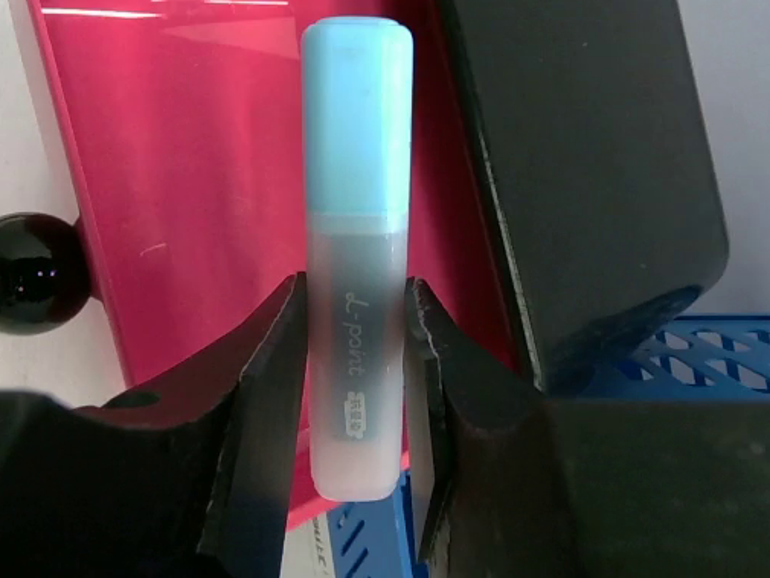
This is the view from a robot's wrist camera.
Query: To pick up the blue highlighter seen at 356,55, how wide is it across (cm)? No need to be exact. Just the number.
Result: 2
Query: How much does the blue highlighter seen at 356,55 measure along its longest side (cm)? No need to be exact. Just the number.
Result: 11
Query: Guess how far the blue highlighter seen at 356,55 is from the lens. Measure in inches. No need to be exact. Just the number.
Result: 5
